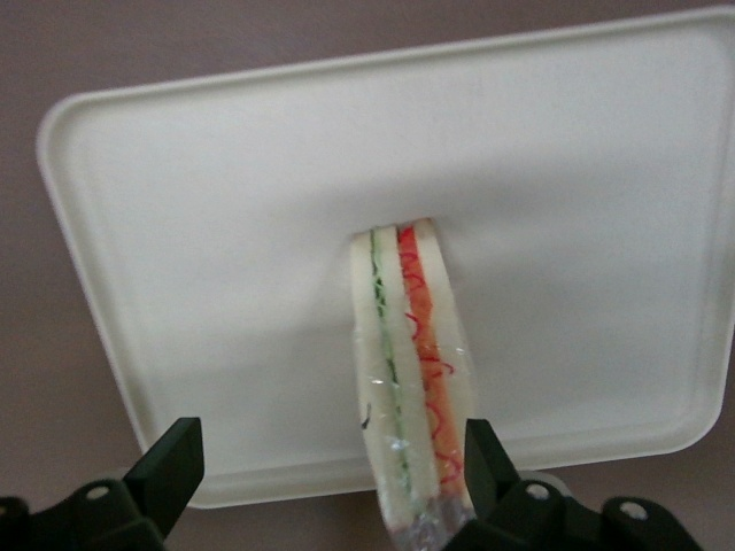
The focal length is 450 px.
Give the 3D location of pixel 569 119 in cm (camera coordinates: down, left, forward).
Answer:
(-8.6, -10.5, 23.5)

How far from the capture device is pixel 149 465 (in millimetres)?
117

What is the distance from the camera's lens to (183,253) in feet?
0.836

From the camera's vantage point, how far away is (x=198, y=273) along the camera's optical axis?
0.851 ft

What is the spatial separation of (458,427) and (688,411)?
21.1cm

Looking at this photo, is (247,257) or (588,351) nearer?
(247,257)

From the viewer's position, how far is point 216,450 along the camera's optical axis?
30.0 cm

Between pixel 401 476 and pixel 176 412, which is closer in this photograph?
pixel 401 476

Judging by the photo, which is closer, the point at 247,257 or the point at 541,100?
the point at 541,100

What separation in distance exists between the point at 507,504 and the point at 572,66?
8.53 inches

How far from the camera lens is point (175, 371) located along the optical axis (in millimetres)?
280

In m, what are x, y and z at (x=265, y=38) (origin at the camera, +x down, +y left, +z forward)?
(-0.122, 0.053, 0.222)

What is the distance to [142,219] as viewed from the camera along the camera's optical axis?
248mm

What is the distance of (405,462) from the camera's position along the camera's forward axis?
0.589 ft

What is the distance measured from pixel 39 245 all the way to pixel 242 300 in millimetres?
120

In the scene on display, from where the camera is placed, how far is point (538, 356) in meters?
0.280

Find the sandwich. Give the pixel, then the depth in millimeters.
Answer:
(409, 379), 185 millimeters

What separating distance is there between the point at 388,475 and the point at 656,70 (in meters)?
0.238

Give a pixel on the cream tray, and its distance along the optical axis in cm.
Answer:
[229,230], 25.1 cm
